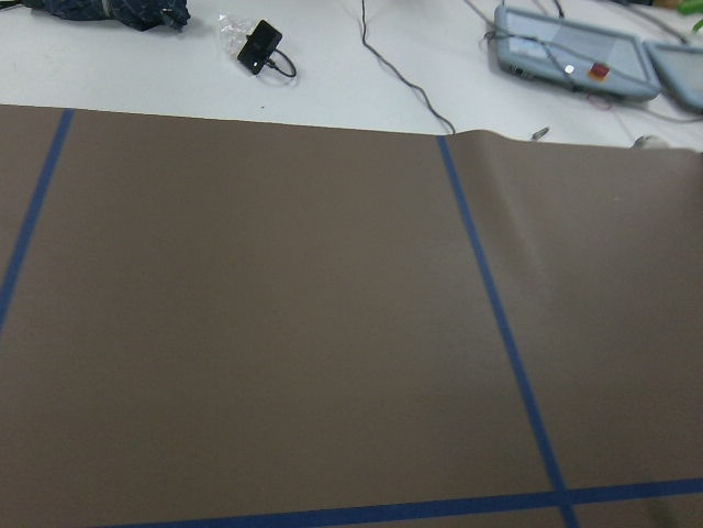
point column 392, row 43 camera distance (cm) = 102.1
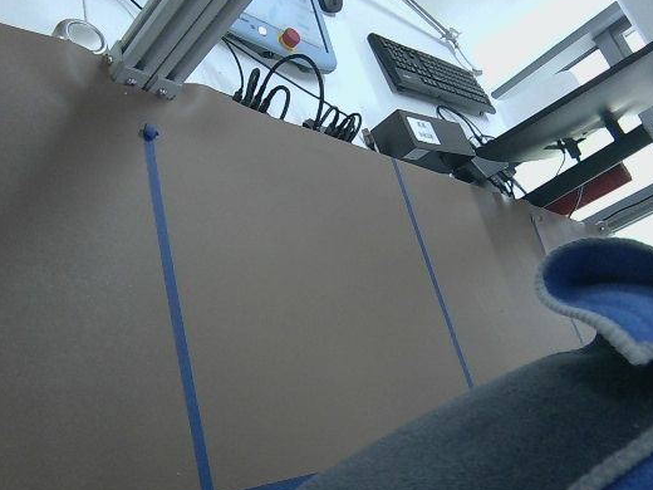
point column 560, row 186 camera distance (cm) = 117.3
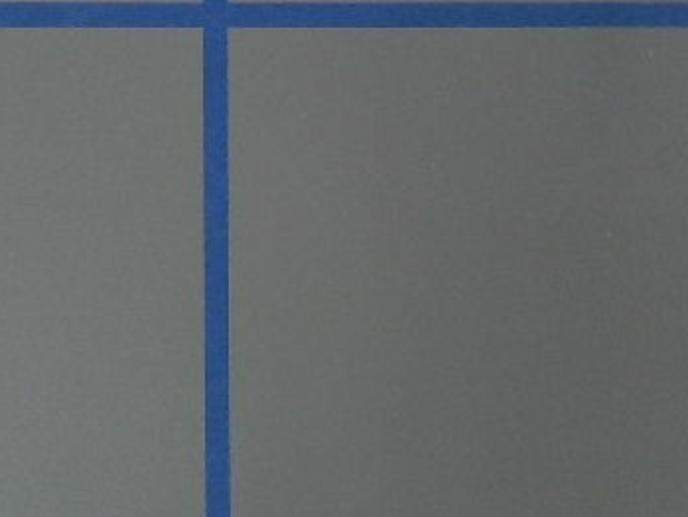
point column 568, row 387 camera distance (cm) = 39.4
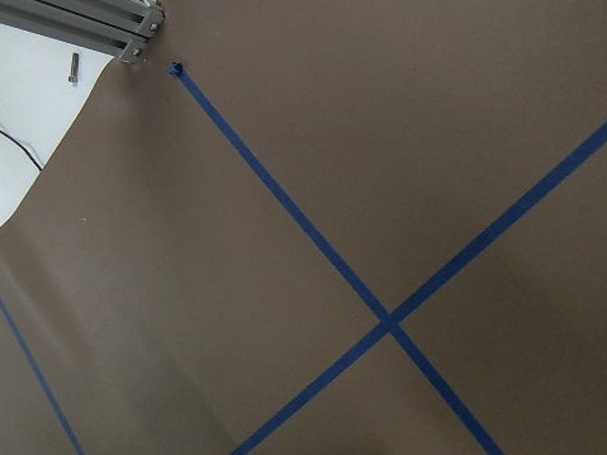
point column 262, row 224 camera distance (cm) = 54.3
